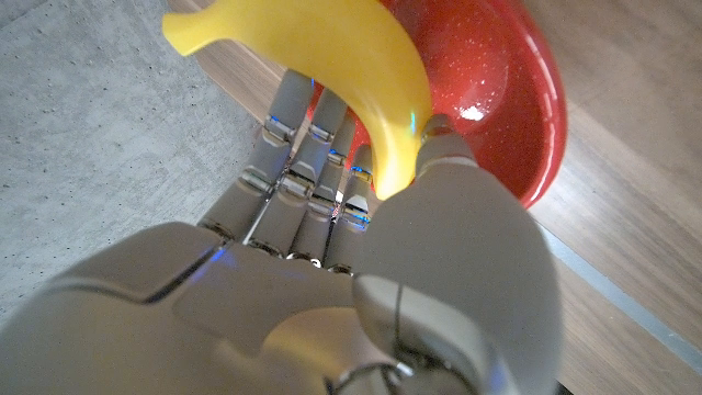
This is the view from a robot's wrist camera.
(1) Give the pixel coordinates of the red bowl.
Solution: (499,104)
